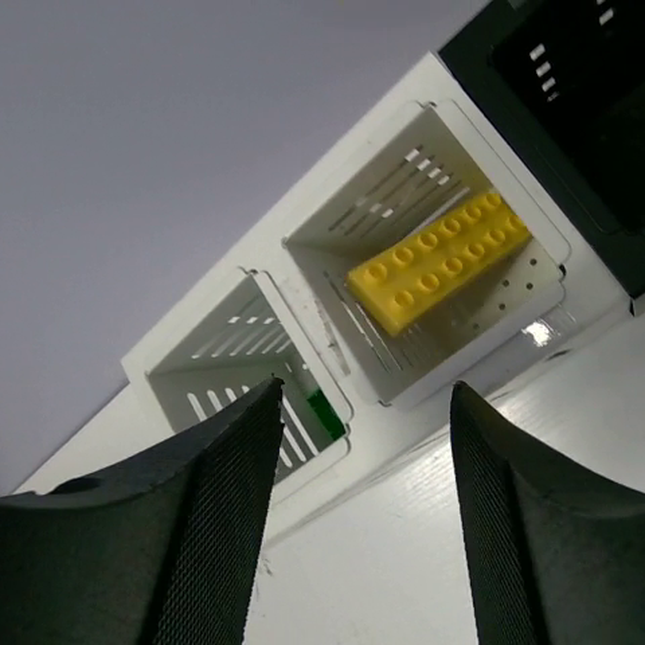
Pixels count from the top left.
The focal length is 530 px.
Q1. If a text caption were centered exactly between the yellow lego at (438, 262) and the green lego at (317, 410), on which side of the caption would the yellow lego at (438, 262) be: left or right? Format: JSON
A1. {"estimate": "right"}

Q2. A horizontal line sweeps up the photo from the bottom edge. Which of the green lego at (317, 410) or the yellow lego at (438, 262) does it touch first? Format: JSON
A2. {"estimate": "the green lego"}

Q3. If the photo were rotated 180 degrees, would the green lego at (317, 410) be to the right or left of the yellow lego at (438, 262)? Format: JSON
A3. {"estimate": "right"}

